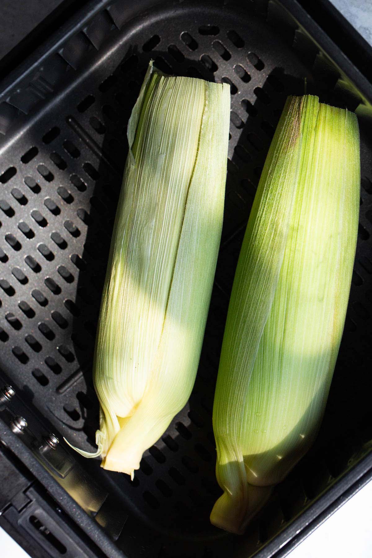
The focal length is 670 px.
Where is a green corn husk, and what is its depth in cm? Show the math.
Location: (288, 307)
Edge pixels: (241, 531), (328, 106)
Span in pixels = sqrt((328 - 241)^2 + (531 - 106)^2) = 434 px
Physical span ≈ 21.5 cm
Distance = focal length * physical span / span in pixels = 670 * 21.5 / 434 = 33.2 cm
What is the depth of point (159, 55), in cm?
38.2
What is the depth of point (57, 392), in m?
0.38
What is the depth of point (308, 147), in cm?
33.5
